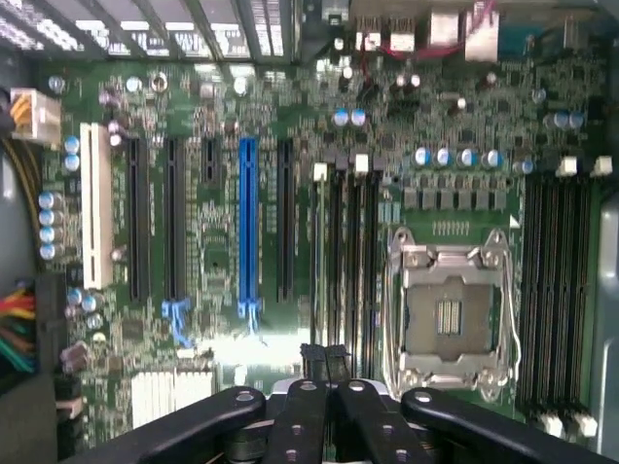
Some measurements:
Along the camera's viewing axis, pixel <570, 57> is 0.224 m out.
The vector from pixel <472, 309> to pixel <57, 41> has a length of 0.266 m.
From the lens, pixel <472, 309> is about 0.225 m away.
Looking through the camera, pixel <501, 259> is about 0.221 m away.
